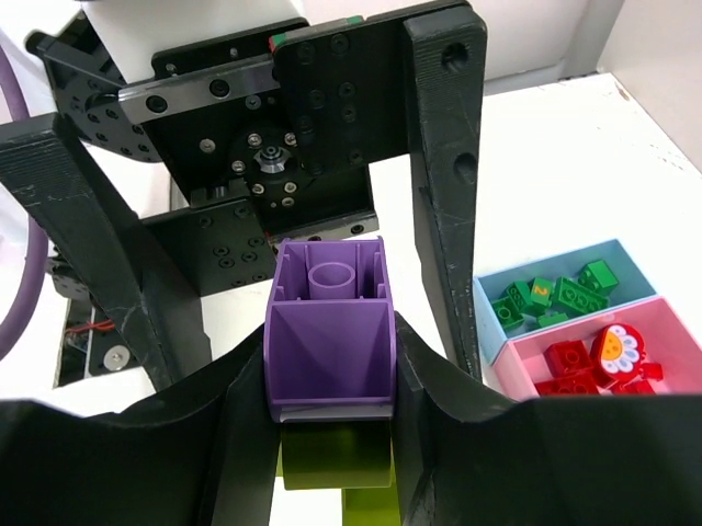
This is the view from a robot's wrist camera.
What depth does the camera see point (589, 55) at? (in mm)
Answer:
Maybe 775 mm.
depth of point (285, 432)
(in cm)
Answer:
11.8 cm, roughly.
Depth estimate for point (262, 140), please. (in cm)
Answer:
The depth is 16.2 cm.
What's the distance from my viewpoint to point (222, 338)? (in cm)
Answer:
About 50.5 cm.
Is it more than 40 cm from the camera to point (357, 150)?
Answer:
No
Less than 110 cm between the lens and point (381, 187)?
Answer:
Yes
